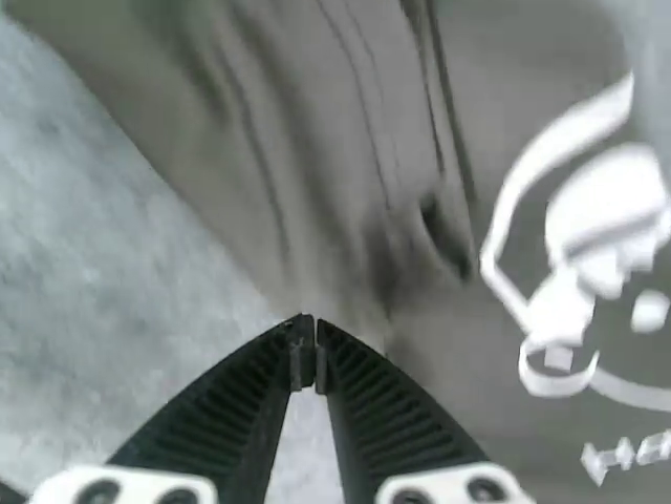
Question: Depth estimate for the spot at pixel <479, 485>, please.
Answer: about 2.9 inches

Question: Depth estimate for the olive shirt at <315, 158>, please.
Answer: about 5.3 inches

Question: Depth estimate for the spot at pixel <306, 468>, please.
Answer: about 8.4 inches

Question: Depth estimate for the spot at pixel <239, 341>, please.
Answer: about 7.0 inches

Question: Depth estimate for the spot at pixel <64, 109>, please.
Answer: about 5.4 inches

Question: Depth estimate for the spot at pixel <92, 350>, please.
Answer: about 7.2 inches

